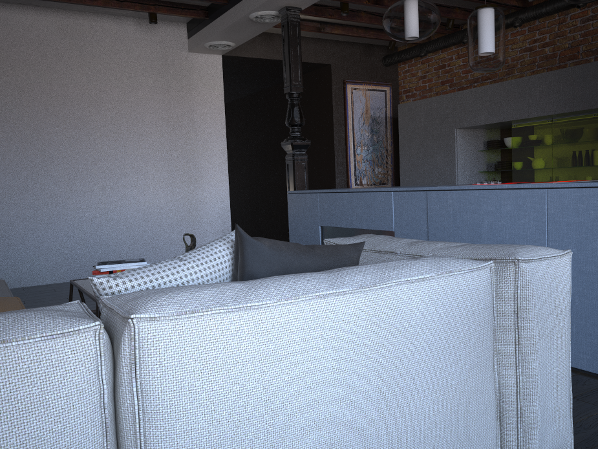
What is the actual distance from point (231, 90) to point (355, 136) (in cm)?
258

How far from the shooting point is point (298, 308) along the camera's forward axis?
1.28 meters

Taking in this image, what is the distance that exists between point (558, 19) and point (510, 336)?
520 centimetres

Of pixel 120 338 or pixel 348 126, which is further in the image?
pixel 348 126

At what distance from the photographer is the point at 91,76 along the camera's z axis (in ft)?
19.6

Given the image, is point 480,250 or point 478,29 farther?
point 478,29

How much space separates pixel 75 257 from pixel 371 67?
4.46m

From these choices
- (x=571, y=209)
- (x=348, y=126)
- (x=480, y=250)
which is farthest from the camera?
(x=348, y=126)

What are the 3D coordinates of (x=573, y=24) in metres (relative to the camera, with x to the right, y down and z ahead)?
(2.71, -1.97, 5.65)

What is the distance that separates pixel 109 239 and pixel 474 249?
5.00m

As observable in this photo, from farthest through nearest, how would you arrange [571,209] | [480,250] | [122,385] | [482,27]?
[482,27], [571,209], [480,250], [122,385]

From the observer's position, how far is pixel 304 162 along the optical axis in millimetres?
5017

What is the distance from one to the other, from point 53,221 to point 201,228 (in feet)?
5.11

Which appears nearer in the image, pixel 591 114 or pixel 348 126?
pixel 591 114

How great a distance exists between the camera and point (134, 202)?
20.4ft

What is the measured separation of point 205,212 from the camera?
663 centimetres

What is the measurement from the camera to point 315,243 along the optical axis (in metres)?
4.41

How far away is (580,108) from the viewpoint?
16.0ft

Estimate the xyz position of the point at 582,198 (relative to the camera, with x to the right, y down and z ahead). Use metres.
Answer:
(1.22, -0.11, 2.45)

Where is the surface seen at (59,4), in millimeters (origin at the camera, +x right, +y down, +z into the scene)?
(-2330, -2132, 5667)

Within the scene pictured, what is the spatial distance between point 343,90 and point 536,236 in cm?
520

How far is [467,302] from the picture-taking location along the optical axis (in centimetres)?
153

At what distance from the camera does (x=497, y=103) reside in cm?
565
